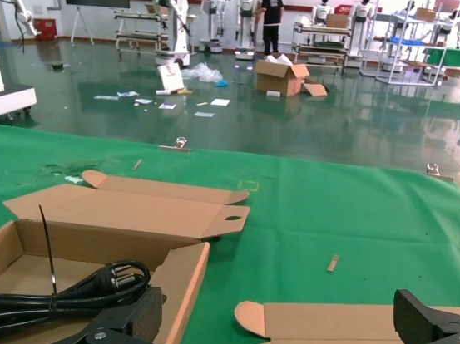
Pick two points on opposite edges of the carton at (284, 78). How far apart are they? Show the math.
Physical size ≈ 57.1 cm
Opposite edges: (257, 77), (301, 80)
Apparent size = √((301 − 257)² + (80 − 77)²) = 44 px
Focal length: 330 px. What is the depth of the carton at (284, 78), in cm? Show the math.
Distance = focal length × physical size / apparent size = 330 × 57.1 / 44 = 428.2 cm
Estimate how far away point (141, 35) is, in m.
5.488
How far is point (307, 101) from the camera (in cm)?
396.7
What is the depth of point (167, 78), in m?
3.797
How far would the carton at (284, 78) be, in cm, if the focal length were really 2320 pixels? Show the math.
Distance = focal length × physical size / apparent size = 2320 × 57.1 / 44 = 3010.7 cm
